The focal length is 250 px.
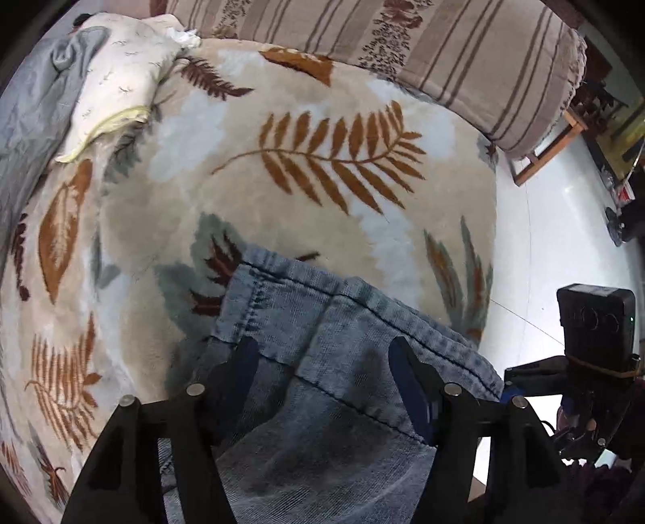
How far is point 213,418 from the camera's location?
65 mm

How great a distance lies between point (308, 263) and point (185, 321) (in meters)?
0.088

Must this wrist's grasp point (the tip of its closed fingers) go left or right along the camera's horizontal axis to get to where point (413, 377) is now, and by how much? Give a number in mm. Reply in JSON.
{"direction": "right", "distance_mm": 36}

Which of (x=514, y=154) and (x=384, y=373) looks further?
(x=514, y=154)

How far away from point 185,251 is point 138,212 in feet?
0.188

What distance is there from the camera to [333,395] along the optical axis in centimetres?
12.5

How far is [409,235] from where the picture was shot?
0.177 metres

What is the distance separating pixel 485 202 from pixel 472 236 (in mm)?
54

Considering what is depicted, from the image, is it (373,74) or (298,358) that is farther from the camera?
(373,74)

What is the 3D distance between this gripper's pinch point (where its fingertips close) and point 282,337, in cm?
2.4

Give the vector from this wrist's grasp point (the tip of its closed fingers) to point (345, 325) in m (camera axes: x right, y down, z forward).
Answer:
(0.014, -0.008, 0.007)

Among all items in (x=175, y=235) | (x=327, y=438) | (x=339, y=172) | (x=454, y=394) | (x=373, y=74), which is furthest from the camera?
(x=373, y=74)

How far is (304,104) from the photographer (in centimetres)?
19.9

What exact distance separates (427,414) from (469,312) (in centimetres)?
13.6

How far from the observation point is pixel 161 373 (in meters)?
0.116

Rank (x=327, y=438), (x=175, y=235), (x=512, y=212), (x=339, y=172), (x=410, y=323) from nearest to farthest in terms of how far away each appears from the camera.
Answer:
(x=327, y=438) < (x=410, y=323) < (x=175, y=235) < (x=339, y=172) < (x=512, y=212)

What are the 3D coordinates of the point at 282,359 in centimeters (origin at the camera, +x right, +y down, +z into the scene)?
(-2.2, 4.7, 13.5)

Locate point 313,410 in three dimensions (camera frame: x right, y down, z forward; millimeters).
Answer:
(-4, 72, 121)

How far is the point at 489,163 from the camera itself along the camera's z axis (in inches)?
8.76

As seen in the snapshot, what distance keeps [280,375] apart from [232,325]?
0.040 m

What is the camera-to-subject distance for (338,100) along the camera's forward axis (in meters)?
0.198

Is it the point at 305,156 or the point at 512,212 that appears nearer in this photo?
the point at 305,156

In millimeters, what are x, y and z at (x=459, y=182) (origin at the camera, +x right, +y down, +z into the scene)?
(132, -92, 199)

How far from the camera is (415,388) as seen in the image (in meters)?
0.082

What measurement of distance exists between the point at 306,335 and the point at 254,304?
0.036 meters

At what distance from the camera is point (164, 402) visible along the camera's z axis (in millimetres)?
65

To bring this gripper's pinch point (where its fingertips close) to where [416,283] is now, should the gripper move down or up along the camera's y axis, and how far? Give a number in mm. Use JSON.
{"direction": "up", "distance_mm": 31}
